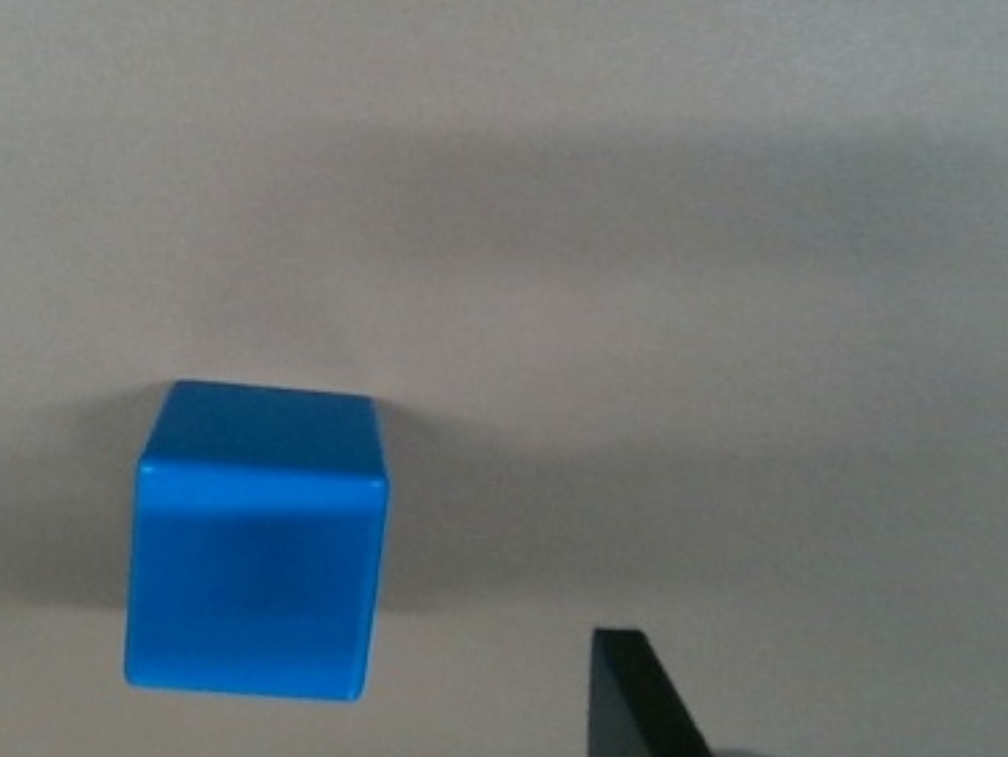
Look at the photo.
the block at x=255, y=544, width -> approx. 0.049 meters
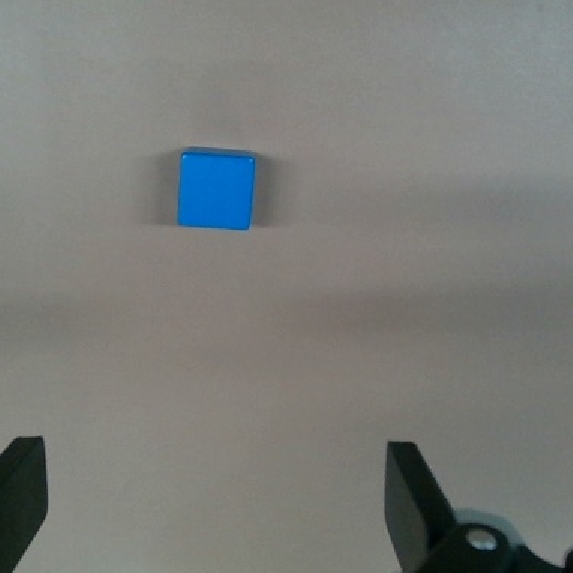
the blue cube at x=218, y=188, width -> approx. 0.051 meters
